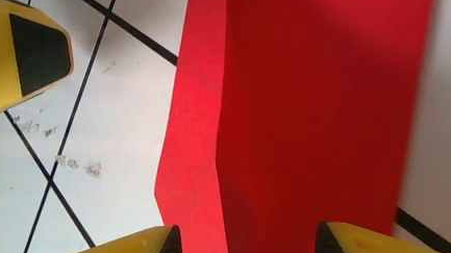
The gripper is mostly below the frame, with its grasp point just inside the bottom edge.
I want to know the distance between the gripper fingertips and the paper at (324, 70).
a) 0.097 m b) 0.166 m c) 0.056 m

c

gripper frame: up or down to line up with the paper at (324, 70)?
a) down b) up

b

